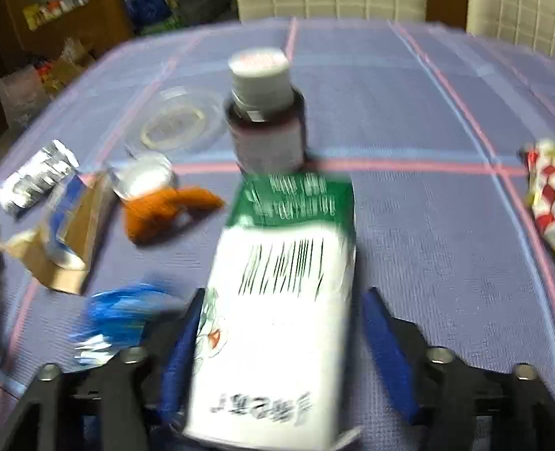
Question: dist pixel (158, 442) to the green-and-white carton seen at (282, 300)?
Answer: 8.5 cm

Question: Looking at this photo, what's the depth of the green-and-white carton seen at (282, 300)?
Answer: 8.9 cm

Question: Depth of pixel (244, 154) from the viewer?
Answer: 16.6 cm

Question: What's the distance between pixel (427, 216) and pixel (244, 154)?
Answer: 10.6 cm

Question: Camera-to-pixel (308, 255) range?
Answer: 9.7 cm

Question: So how far away from us is pixel (449, 257) in this picture?
Answer: 13.8 cm

Question: Tell me which of pixel (268, 186) and pixel (263, 88) sits nearer to the lens.
Answer: Pixel (268, 186)

Question: Which object has the greater depth, pixel (427, 216) or pixel (158, 442)?
Answer: Pixel (427, 216)

